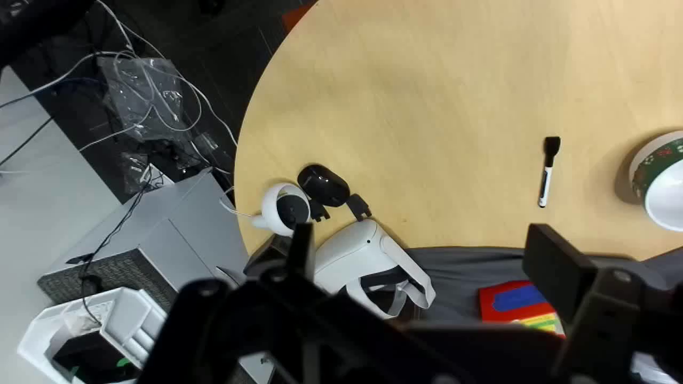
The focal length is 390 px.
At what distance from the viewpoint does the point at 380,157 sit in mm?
638

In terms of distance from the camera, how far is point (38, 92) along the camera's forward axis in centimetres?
157.8

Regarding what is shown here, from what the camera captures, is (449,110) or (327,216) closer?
(449,110)

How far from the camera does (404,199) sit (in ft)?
2.212

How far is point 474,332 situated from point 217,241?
155.0cm

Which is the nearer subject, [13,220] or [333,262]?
[333,262]

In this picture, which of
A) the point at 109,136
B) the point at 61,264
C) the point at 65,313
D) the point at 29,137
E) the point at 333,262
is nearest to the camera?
the point at 333,262

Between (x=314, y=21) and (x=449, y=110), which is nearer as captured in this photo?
(x=314, y=21)

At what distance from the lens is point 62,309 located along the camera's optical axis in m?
1.255

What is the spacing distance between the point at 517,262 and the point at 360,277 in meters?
0.273

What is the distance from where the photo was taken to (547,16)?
489 millimetres

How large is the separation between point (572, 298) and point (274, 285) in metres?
0.096

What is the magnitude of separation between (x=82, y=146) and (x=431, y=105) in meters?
1.690

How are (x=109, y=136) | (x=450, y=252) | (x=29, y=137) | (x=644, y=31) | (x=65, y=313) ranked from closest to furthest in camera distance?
(x=644, y=31) → (x=450, y=252) → (x=65, y=313) → (x=29, y=137) → (x=109, y=136)

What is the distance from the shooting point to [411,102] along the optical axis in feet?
1.899

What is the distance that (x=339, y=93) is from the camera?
59.1 cm

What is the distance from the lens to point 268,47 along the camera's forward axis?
1.382 meters

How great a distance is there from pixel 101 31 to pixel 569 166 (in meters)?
1.568

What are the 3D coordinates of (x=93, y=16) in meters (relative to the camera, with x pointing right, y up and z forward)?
(-0.895, 0.629, 1.394)

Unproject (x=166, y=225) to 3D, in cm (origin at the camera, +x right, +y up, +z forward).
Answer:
(-60.2, -10.9, 132.0)

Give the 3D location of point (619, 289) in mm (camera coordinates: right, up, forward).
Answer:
(75, -27, 108)

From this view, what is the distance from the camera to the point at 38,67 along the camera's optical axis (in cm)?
153.3

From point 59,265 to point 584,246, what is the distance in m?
1.546
